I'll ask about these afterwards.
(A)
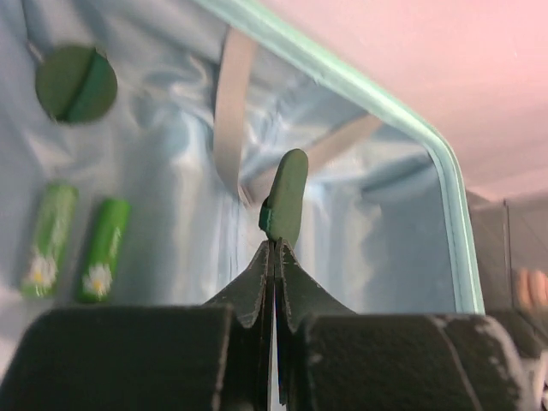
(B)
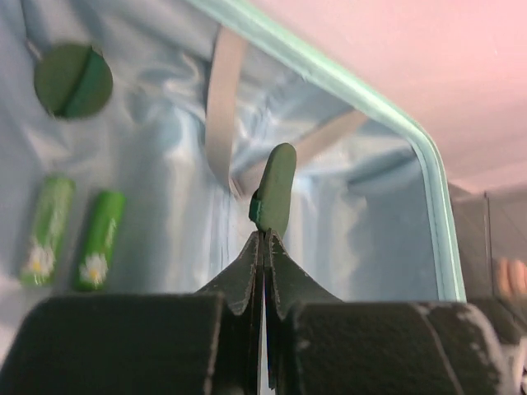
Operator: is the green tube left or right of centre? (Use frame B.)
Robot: left
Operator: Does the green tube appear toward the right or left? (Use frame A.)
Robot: left
